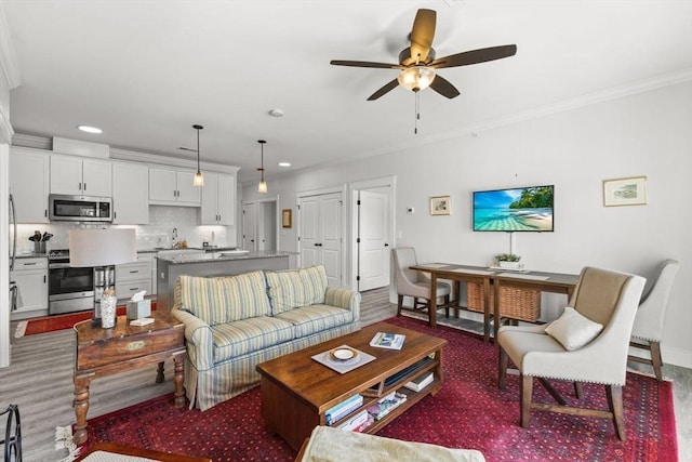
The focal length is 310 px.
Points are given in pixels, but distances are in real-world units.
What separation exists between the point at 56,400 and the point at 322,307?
2120mm

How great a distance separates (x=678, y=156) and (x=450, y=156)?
87.1 inches

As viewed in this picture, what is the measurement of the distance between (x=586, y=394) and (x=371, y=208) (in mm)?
4447

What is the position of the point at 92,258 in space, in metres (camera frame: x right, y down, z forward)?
(-1.66, 0.18, 2.04)

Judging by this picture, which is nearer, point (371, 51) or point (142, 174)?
point (371, 51)

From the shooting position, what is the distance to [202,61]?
2520 mm

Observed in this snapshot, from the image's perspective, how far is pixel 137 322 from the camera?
215cm

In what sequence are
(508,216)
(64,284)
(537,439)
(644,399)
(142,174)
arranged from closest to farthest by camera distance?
(537,439), (644,399), (508,216), (64,284), (142,174)

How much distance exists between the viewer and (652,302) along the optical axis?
8.27 feet

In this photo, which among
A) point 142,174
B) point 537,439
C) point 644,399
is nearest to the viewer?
point 537,439

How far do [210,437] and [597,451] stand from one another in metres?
2.23

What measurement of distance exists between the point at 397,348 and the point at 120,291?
487 centimetres

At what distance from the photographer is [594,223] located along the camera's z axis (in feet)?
10.6

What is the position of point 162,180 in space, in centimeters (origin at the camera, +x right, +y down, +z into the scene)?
(-327, -91, 559)

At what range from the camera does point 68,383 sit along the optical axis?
2.53 m

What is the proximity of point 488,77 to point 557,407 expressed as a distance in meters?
2.62

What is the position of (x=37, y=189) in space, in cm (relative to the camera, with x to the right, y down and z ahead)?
(-439, -58, 445)

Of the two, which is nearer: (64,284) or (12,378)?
(12,378)

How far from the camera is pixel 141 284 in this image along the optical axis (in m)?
5.23

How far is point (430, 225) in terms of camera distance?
15.1ft

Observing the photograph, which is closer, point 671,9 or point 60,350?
point 671,9

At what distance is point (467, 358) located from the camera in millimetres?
3020

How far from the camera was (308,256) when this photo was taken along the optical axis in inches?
270
